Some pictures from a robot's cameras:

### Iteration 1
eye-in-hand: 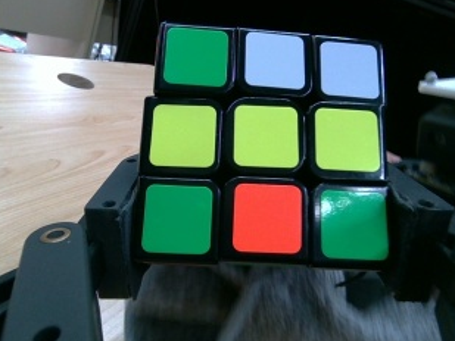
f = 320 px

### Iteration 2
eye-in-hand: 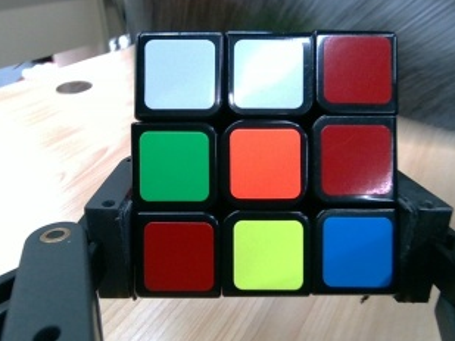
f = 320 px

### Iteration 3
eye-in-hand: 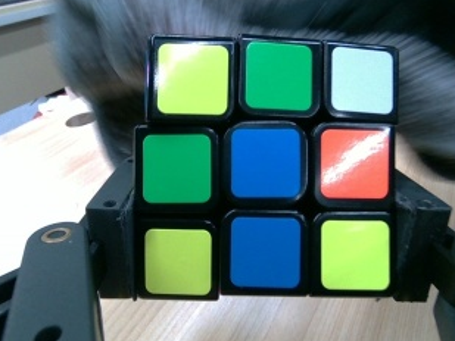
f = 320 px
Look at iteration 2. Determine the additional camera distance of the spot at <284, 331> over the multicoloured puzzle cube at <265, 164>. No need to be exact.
Around 100 mm
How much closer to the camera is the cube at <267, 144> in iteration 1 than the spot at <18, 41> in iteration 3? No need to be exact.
1310 mm

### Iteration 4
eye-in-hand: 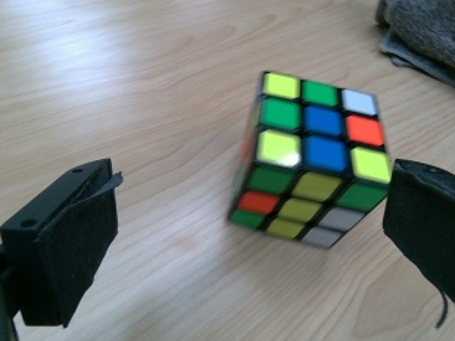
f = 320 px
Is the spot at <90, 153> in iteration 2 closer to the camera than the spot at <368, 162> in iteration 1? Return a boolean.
False
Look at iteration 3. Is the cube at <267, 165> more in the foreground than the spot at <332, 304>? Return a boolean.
True
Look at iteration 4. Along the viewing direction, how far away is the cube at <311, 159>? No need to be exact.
Around 122 mm
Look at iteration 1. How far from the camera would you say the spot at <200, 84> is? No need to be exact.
Around 86 mm
